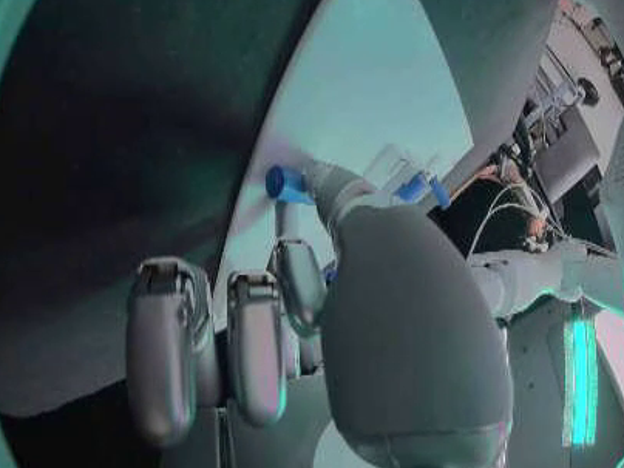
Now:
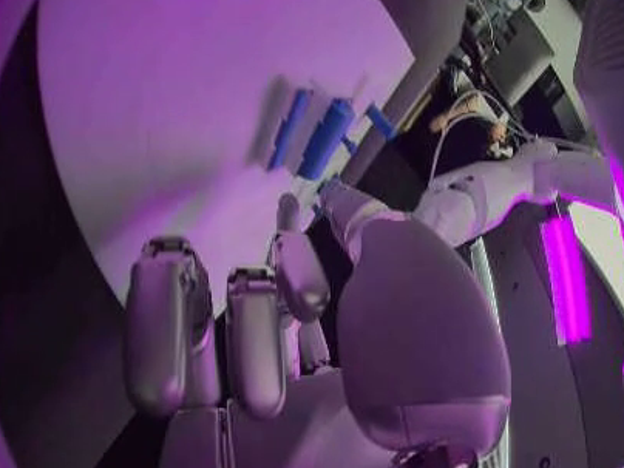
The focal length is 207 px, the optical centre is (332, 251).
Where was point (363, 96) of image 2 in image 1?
[429, 170]
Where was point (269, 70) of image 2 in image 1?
[386, 137]
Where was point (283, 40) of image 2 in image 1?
[400, 121]
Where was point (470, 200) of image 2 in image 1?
[501, 282]
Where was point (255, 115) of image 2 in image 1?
[366, 163]
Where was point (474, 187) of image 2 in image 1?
[507, 271]
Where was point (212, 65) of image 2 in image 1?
[361, 123]
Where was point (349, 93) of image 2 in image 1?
[422, 165]
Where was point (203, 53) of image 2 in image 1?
[361, 114]
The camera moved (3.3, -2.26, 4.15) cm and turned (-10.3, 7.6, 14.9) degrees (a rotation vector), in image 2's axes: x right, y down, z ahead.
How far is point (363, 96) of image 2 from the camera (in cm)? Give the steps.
In image 1: (429, 170)
Lens distortion: too large to triangulate
Depth by eye ≈ 21.3 cm
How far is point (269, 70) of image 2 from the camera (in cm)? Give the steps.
In image 1: (386, 137)
Lens distortion: too large to triangulate
Depth by eye ≈ 9.1 cm
